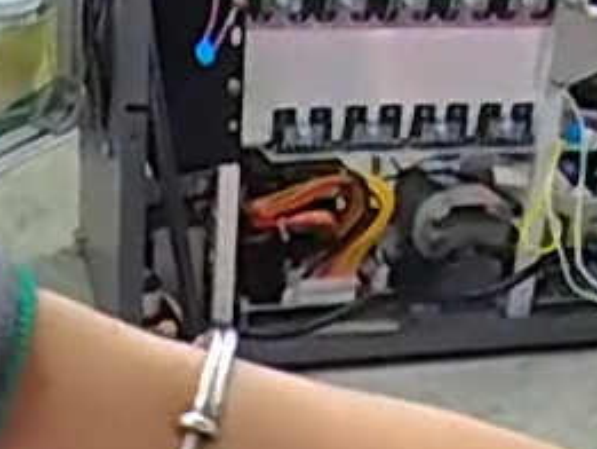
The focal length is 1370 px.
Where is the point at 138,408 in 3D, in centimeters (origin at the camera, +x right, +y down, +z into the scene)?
(-2.9, 3.4, 24.9)

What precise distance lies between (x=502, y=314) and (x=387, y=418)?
2.372 feet

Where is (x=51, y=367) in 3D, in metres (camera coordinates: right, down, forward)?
(-0.044, 0.025, 0.243)

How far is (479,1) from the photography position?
876 mm

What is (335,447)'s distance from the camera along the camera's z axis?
0.265 metres

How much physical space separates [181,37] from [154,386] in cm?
57.0

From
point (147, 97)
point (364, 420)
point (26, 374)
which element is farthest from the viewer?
point (147, 97)

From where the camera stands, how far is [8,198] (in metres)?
1.113

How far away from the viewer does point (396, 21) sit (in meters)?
0.866

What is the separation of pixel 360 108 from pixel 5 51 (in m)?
0.450

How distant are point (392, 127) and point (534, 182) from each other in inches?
4.82

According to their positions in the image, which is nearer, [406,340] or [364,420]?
[364,420]

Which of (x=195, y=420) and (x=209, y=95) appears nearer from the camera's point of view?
(x=195, y=420)

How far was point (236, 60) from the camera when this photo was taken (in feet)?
2.723

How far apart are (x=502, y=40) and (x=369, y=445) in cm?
64.2

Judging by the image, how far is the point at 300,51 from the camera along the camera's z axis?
2.778ft

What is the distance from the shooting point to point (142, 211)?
0.815 metres

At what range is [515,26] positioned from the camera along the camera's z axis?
34.44 inches

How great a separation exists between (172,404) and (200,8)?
1.892 ft

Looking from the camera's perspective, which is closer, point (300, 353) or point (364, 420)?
point (364, 420)

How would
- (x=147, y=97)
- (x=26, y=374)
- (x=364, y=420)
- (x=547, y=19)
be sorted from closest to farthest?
(x=26, y=374) < (x=364, y=420) < (x=147, y=97) < (x=547, y=19)

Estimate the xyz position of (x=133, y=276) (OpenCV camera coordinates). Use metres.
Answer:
(-0.100, 0.031, 0.835)

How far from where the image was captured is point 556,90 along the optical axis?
913 millimetres
